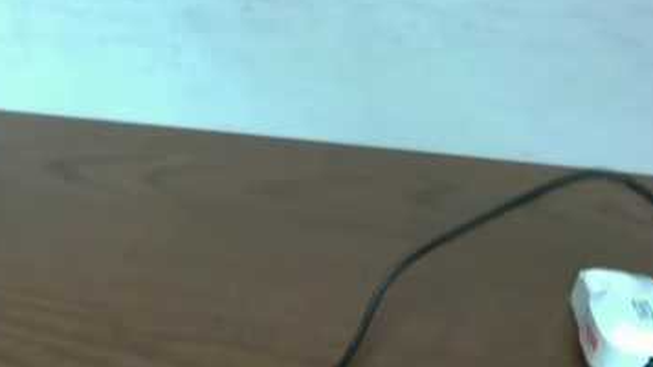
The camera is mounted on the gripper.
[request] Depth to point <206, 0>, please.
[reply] Around 22.3 inches.
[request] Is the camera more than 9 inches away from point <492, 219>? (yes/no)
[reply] Yes.
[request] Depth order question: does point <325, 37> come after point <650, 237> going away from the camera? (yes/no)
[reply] Yes.
